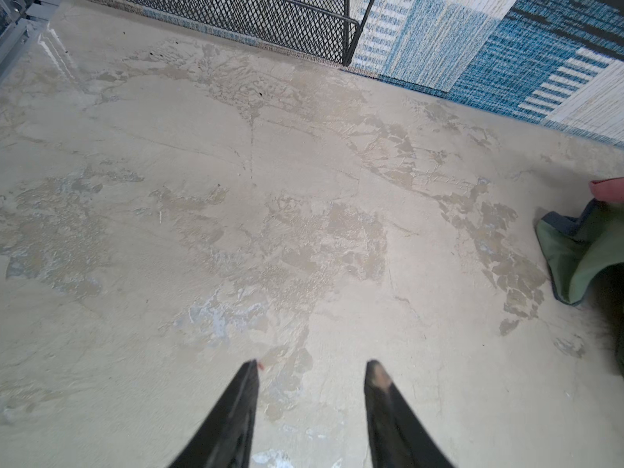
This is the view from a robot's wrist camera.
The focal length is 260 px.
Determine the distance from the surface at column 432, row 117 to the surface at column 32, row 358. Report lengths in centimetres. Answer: 52.0 cm
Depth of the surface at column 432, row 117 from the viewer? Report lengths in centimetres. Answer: 40.7 cm
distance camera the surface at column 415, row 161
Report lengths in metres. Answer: 0.365 m
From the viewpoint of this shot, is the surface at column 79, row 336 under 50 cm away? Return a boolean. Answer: True
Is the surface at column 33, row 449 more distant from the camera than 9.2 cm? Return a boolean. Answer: True
